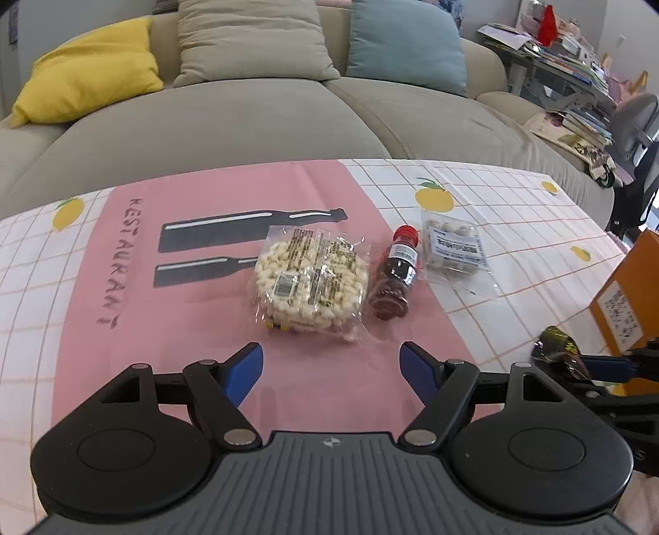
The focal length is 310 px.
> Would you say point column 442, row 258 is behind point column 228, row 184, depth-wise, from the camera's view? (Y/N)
N
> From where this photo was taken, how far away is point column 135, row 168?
Maybe 330 millimetres.
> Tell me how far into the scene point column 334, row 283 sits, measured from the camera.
About 198 millimetres from the camera.
